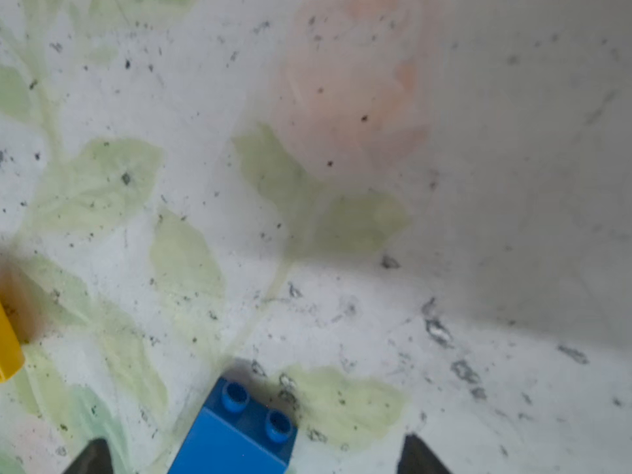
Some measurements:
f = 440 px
Measured only along the gripper's pointing direction, how far away from the fingertips is the blue brick at (229, 465)? 3.0 centimetres from the fingertips.
With depth held fixed, what translation aligns the gripper with the blue brick at (229, 465)? 0.7 centimetres left and 4.4 centimetres down in the tool frame.
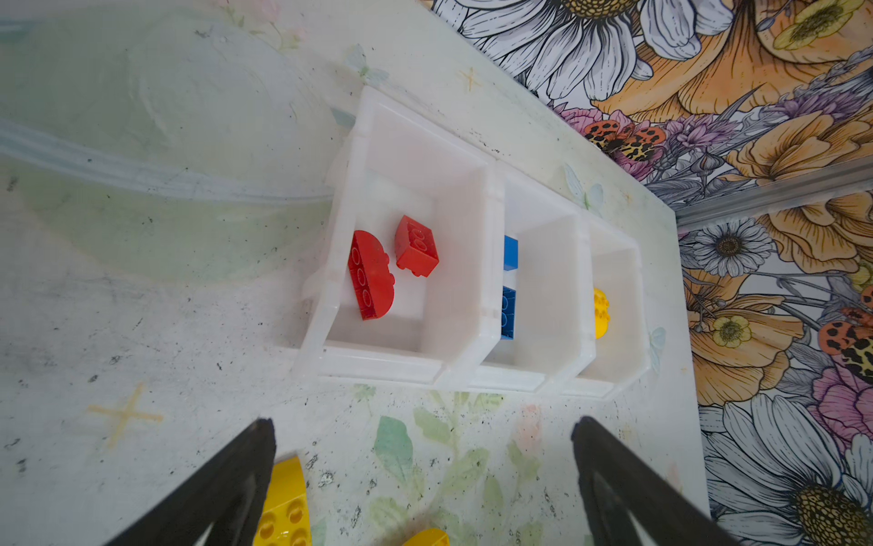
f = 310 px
Measured only along the gripper's pointing direction, how far away from the fingertips is the half-round red studded brick at (371, 276)? 14.1 centimetres from the fingertips.
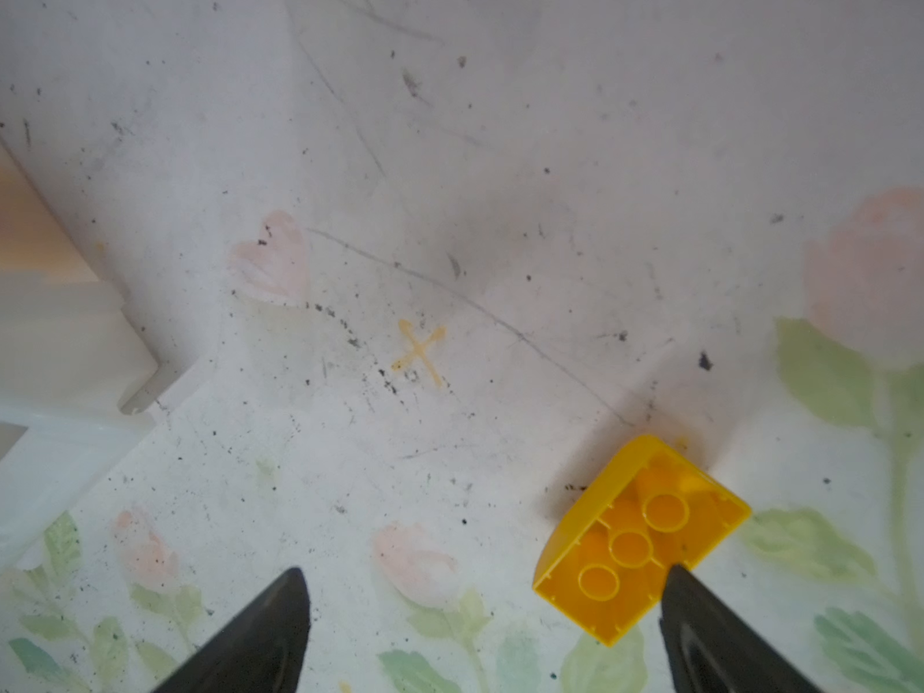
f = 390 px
Measured only along the gripper's pointing direction, how far away from the fingertips is the upturned yellow brick at (639, 540)? 2.2 centimetres from the fingertips.
